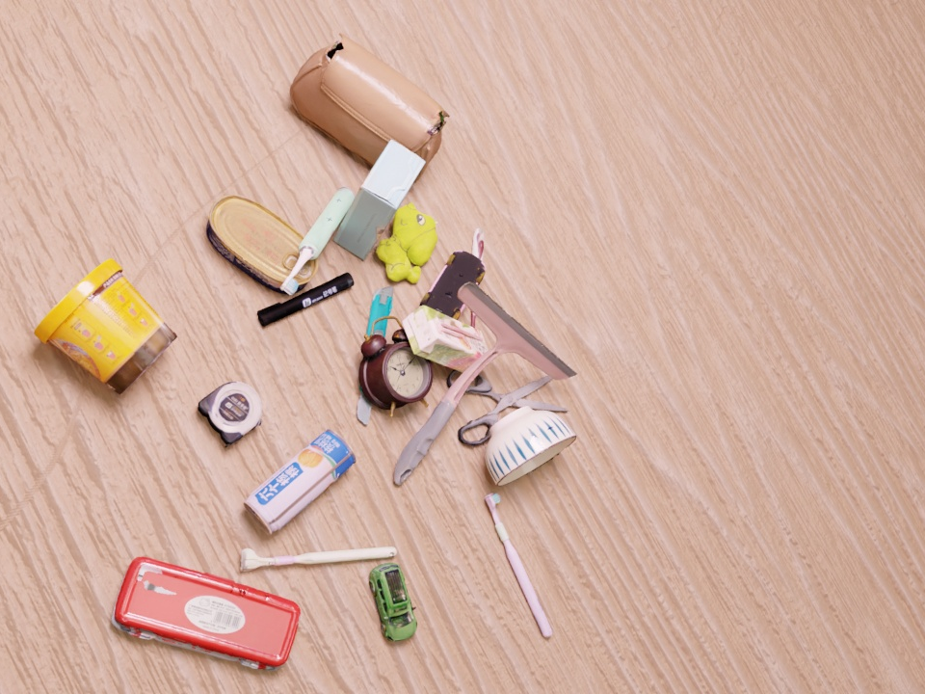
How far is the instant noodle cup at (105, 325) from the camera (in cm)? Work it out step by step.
Edge pixels: (69, 291), (147, 369)
Real span across the line of sight ≈ 12.3 cm
Span in pixels = √((147 − 69)² + (369 − 291)²) = 110 px
Focal length ≈ 880 px
Depth = focal length × real span / span in pixels = 880 × 12.3 / 110 = 98.4 cm
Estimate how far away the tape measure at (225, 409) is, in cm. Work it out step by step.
Edge pixels: (211, 426), (257, 391)
Real span across the line of sight ≈ 6.8 cm
Span in pixels = √((257 − 211)² + (426 − 391)²) = 58 px
Depth = focal length × real span / span in pixels = 880 × 6.8 / 58 = 103.2 cm
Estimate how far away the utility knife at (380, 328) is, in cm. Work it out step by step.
Edge pixels: (385, 286), (358, 421)
Real span across the line of sight ≈ 17.4 cm
Span in pixels = √((385 − 358)² + (421 − 286)²) = 138 px
Depth = focal length × real span / span in pixels = 880 × 17.4 / 138 = 111.0 cm
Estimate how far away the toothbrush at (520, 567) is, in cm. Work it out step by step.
Edge pixels: (489, 494), (547, 638)
Real span across the line of sight ≈ 19.5 cm
Span in pixels = √((547 − 489)² + (638 − 494)²) = 155 px
Depth = focal length × real span / span in pixels = 880 × 19.5 / 155 = 110.7 cm
